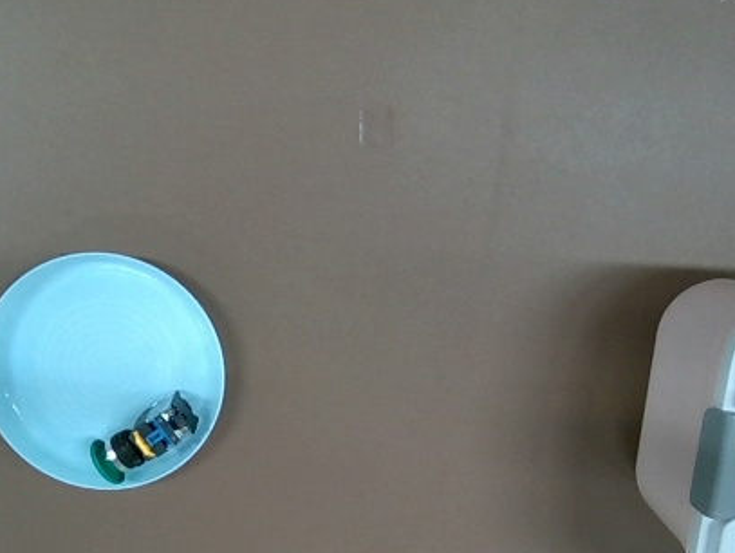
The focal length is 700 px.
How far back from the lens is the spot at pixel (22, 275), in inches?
20.1 in
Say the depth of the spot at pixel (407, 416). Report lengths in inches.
21.7 in
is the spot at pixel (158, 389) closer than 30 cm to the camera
nope
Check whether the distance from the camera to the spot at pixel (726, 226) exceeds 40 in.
nope
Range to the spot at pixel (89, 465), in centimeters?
52.7 cm
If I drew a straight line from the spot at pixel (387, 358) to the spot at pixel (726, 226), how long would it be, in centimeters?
27.4 cm
